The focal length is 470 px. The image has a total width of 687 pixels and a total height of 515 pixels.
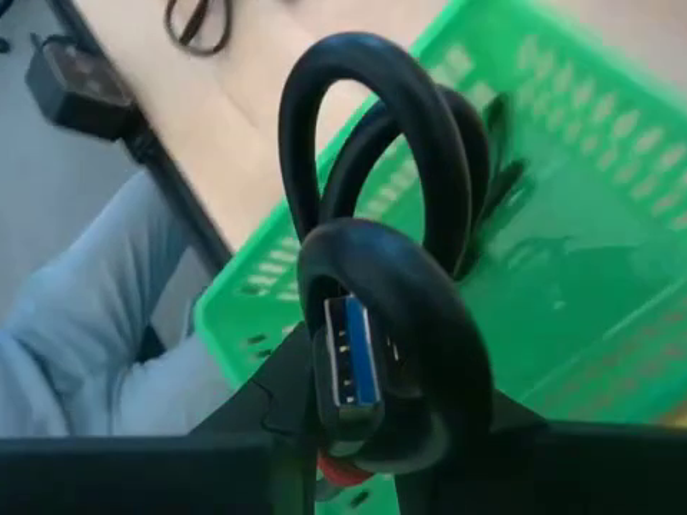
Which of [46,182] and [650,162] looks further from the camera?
[46,182]

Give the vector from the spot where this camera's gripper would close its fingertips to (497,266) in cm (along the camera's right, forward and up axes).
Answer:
(5.7, 7.2, 1.6)

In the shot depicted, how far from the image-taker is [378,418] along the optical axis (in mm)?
76

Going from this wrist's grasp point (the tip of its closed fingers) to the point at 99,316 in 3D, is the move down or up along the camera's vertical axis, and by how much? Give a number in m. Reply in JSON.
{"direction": "down", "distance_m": 0.070}

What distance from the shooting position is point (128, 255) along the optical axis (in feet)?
2.253

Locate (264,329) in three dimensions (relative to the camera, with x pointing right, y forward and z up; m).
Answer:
(-0.034, 0.192, -0.030)

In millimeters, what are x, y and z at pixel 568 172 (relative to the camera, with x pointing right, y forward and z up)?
(79, 171, 30)

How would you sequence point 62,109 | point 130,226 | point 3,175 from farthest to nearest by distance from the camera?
point 3,175 > point 130,226 > point 62,109

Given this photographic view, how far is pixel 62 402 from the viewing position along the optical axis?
0.643 metres

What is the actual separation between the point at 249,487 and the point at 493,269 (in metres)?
0.161

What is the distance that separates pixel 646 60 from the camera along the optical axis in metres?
0.164

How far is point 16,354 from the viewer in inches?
24.73

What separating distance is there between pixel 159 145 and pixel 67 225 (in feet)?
5.453

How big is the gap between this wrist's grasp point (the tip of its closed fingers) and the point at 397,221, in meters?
0.098

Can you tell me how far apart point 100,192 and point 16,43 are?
993 mm

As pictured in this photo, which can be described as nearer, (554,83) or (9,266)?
(554,83)

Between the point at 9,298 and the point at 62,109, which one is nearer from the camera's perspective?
the point at 62,109

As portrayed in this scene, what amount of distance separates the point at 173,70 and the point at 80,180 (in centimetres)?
162.3

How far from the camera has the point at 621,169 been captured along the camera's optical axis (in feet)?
0.495

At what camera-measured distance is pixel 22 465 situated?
3.2 centimetres

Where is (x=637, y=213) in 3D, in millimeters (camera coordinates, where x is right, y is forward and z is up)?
(96, 161, 14)

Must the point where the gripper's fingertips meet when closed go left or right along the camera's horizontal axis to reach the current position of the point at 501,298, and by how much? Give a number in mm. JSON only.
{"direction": "right", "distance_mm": 59}

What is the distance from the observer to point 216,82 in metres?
0.254

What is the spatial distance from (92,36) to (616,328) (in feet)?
1.169

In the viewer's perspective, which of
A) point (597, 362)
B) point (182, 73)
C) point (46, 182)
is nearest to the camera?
point (597, 362)

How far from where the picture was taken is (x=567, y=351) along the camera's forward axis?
0.555ft
